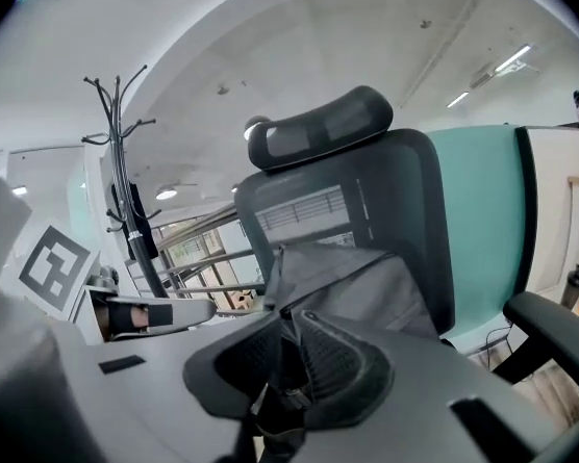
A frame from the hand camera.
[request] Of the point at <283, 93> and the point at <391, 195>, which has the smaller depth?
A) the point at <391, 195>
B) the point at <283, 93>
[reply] A)
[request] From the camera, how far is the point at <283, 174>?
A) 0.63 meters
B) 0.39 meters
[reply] B)
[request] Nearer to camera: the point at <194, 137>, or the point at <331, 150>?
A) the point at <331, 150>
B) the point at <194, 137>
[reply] A)
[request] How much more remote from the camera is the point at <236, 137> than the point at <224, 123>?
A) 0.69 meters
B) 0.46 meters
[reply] A)
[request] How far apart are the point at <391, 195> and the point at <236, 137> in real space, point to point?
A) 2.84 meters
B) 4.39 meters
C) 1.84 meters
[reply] B)
